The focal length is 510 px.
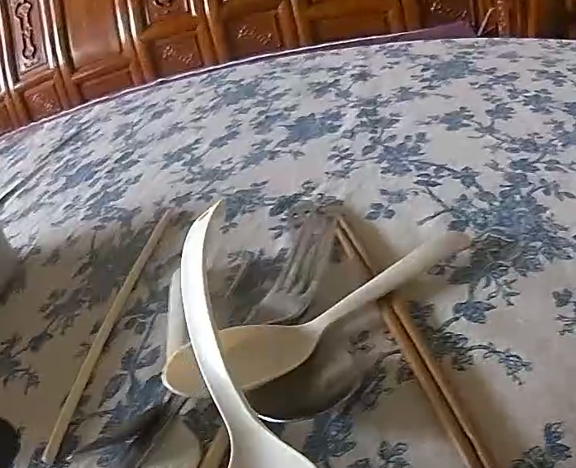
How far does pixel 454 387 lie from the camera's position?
0.17 metres

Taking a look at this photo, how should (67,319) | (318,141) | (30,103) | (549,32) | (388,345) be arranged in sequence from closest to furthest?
(388,345) → (67,319) → (318,141) → (549,32) → (30,103)

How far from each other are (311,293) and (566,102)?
305 millimetres

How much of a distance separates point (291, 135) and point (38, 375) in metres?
0.26

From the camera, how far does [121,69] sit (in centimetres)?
135.9

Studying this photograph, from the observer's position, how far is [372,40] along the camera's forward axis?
1.13 metres

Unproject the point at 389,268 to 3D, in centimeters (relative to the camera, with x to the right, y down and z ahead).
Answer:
(4.4, 1.4, 22.1)

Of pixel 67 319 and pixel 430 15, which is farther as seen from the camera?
pixel 430 15

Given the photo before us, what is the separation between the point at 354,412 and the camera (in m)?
0.17

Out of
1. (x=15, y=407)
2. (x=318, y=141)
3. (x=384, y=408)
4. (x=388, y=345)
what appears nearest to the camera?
(x=384, y=408)

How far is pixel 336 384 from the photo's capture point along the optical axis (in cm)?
18.3

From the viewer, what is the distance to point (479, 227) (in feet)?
0.82

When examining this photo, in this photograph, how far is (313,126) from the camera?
0.41 metres

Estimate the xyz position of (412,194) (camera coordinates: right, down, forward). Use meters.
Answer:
(0.071, -0.024, 0.290)

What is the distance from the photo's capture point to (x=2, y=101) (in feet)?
4.82

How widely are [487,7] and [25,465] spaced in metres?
1.19

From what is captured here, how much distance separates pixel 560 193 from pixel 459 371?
0.15 meters

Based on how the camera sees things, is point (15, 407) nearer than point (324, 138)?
Yes

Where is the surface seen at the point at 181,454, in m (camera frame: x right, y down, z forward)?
(-0.040, 0.077, 0.168)

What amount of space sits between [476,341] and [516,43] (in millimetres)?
521

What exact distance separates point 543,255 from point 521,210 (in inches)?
1.65

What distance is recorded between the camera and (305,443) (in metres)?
0.17

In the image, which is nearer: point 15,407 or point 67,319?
point 15,407
